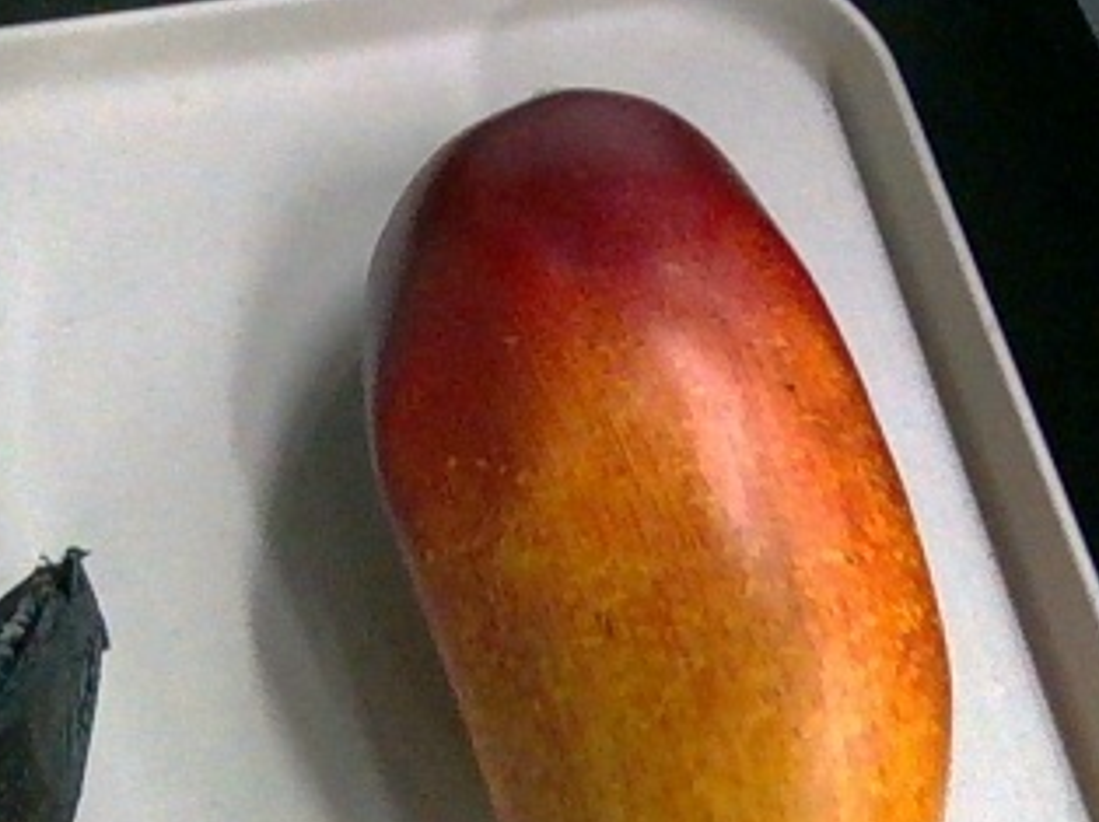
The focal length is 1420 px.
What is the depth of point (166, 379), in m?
0.210
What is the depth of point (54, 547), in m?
0.198
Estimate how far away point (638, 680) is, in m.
0.139
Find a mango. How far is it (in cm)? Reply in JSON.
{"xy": [638, 484], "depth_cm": 14.5}
